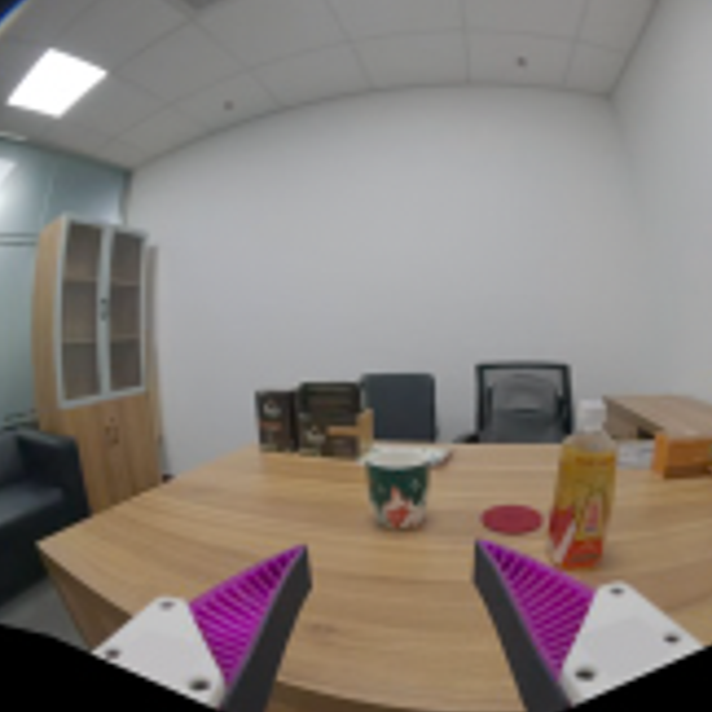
From the camera, how far is the point at (103, 410) (meters)? A rough figure will do.
=> 2.0 m
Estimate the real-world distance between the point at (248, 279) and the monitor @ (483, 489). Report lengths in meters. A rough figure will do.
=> No monitor in this image
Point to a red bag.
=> No red bag in this image
What's the depth of the point at (551, 353) in this frame (meters)? A rough figure will do.
=> 1.8 m
I'd like the distance from the camera to the tabletop @ (340, 569). Report lengths in meters. A rough figure will do.
=> 0.4 m
